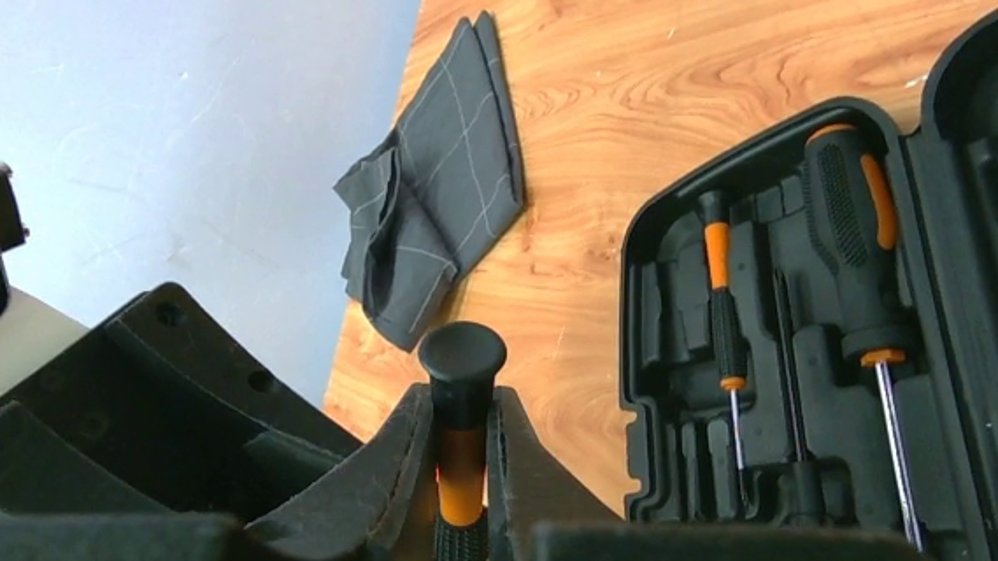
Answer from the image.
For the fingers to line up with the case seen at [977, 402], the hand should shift 16 centimetres to the right.
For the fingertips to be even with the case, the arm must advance 3 centimetres.
